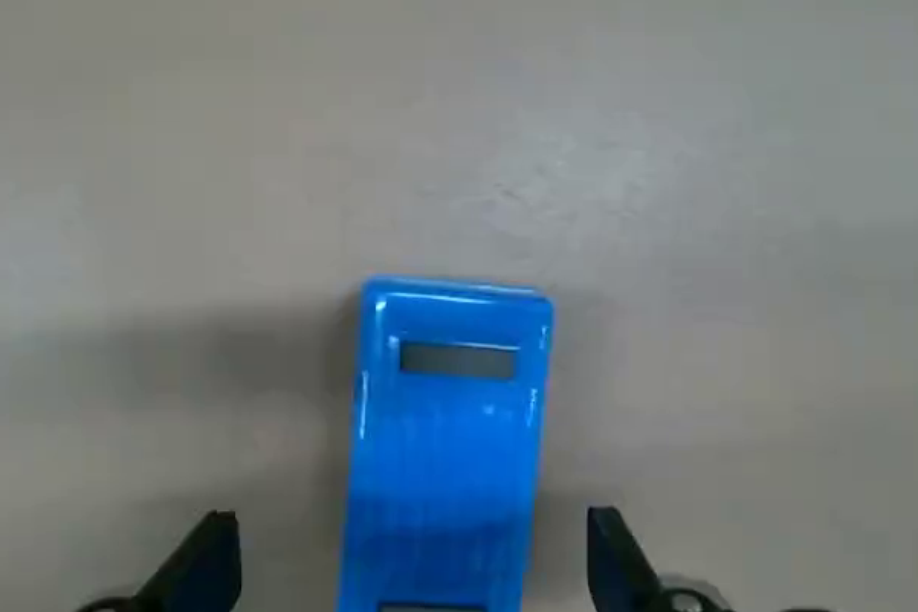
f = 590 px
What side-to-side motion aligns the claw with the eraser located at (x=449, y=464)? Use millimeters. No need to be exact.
right 8
